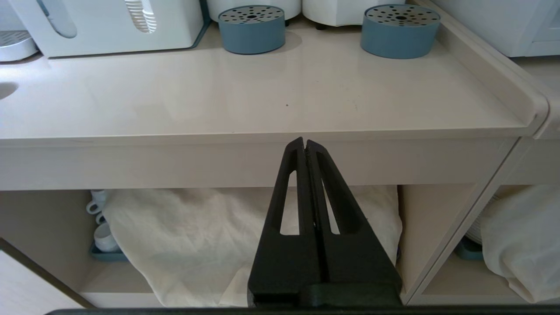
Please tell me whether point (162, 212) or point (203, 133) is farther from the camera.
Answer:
point (162, 212)
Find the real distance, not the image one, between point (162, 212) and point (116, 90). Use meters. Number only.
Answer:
0.330
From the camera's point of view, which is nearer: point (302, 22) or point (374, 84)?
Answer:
point (374, 84)
